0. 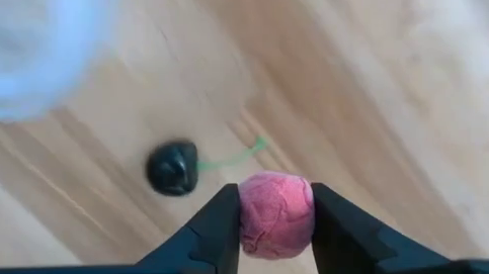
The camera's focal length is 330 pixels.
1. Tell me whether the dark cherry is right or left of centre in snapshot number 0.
left
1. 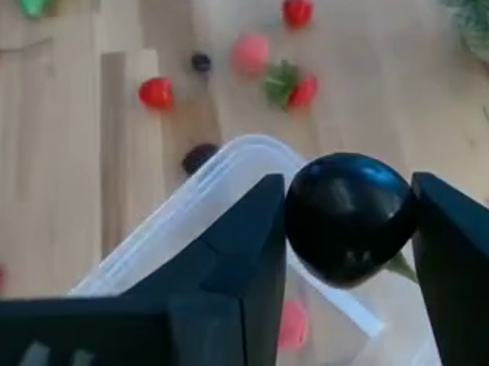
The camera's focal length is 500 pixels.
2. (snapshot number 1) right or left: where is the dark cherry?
right
